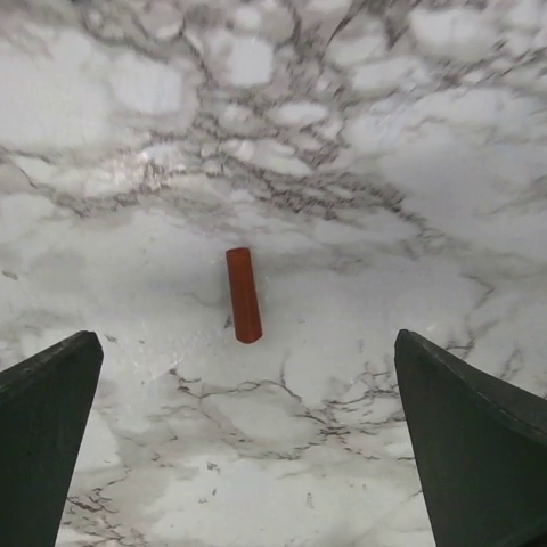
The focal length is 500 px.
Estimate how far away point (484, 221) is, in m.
0.230
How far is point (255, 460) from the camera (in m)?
0.248
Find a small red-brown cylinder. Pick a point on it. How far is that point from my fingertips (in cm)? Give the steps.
Where the fingertips would meet: pixel (246, 342), depth ≈ 14.9 cm
Small red-brown cylinder: pixel (242, 295), depth ≈ 22.1 cm
Forward = object depth - fingertip depth = 22.1 - 14.9 = 7.2 cm
Right of the fingertips ≈ -0.5 cm
Down from the fingertips ≈ -1.1 cm
Straight-line distance = √(forward² + right² + down²) = √(7.2² + (-0.5)² + (-1.1)²) = 7.3 cm
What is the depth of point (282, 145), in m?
0.220
